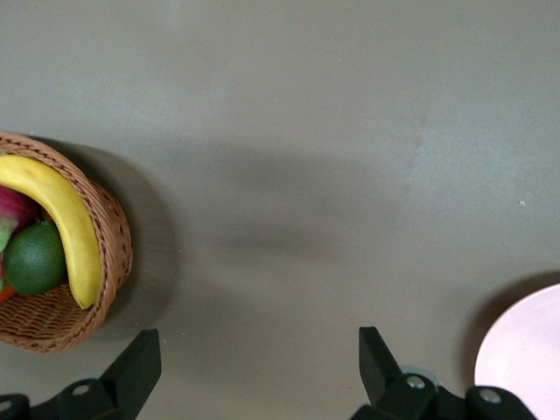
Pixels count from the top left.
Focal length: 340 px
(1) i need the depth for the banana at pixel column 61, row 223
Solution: 36.3 cm
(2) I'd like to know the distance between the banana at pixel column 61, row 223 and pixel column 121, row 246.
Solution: 6.5 cm
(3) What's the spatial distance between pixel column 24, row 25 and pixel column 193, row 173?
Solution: 28.0 cm
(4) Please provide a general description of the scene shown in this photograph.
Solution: A woven basket holding a banana, a rounded dark green item and a purple item with a green end stands at the left of a plain grey surface. Part of a pale pink, round object, apparently a plate, is visible at the lower right. Two black gripper fingers extend into view from the bottom edge.
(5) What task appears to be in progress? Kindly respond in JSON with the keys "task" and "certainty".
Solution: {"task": "possibly moving produce between the basket and the plate", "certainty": "low; the gripper is not visibly holding anything"}
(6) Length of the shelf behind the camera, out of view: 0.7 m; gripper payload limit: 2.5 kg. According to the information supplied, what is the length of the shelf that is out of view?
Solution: The stated length of the shelf is 0.7 m.
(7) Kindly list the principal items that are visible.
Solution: Basket, banana, other produce, pink plate, gripper fingers.
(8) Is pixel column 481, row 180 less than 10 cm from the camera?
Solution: no
